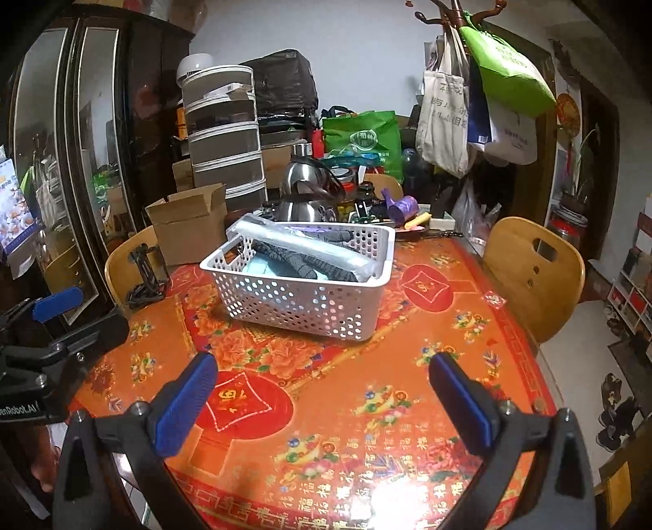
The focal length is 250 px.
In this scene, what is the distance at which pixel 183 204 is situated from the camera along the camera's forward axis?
56.2 cm

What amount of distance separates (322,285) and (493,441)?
27.5 cm

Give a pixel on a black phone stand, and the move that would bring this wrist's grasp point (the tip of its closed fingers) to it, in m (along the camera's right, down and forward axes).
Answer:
[147, 277], offset (-0.415, -0.042, 0.358)

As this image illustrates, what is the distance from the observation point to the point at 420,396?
0.954ft

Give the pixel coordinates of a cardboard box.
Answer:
(188, 224)

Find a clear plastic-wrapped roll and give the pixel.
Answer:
[306, 244]

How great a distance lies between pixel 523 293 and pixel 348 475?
744mm

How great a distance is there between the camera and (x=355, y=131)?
1.048 m

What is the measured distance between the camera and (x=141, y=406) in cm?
6.2

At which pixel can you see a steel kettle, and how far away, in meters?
(309,188), 0.562 meters

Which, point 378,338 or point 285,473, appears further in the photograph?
point 378,338

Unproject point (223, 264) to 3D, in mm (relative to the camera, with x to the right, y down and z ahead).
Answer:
(-182, -28, 436)

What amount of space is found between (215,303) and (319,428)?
348 millimetres

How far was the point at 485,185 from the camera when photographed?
0.793m

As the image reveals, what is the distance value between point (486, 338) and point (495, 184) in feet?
2.530

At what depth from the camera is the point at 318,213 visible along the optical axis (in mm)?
588

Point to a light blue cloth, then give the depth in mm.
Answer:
[265, 267], 388 mm

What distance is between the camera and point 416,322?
41.0 centimetres

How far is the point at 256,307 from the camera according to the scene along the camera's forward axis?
389mm

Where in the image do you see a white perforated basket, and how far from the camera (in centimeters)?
(301,304), 35.0 centimeters

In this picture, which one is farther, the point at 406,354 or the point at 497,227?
the point at 497,227

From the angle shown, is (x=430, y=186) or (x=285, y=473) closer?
(x=285, y=473)

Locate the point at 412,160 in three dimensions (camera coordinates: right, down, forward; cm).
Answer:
(45.5, -60.7, 110.8)
